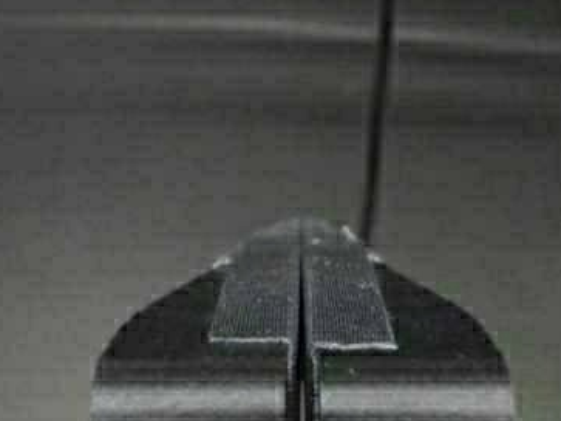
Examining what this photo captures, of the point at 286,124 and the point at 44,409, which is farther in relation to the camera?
the point at 44,409

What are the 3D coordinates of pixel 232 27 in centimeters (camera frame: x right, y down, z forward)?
(-3.9, -15.0, 84.4)

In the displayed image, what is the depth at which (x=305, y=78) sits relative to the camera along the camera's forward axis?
0.88 metres

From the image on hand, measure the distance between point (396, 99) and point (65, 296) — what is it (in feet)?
1.29

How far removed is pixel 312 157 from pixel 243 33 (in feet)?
0.47

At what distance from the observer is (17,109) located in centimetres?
89.9

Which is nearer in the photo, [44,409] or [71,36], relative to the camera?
[71,36]

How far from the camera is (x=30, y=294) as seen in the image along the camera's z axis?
1036 millimetres

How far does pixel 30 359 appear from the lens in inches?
42.99

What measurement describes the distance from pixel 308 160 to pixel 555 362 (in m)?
0.36

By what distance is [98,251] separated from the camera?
1.00 meters

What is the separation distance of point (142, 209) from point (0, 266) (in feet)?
0.52

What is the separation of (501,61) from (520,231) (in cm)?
19.4

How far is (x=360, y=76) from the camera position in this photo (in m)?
0.88

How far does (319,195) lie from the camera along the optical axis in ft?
3.17

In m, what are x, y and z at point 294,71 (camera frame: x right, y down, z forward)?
(0.012, -0.119, 0.881)

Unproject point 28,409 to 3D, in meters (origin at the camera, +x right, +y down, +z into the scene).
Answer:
(-0.277, 0.219, 1.138)

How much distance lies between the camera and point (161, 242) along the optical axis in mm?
976

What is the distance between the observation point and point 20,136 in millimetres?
918

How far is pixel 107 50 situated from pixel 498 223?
1.337 ft

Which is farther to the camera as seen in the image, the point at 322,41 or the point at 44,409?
the point at 44,409
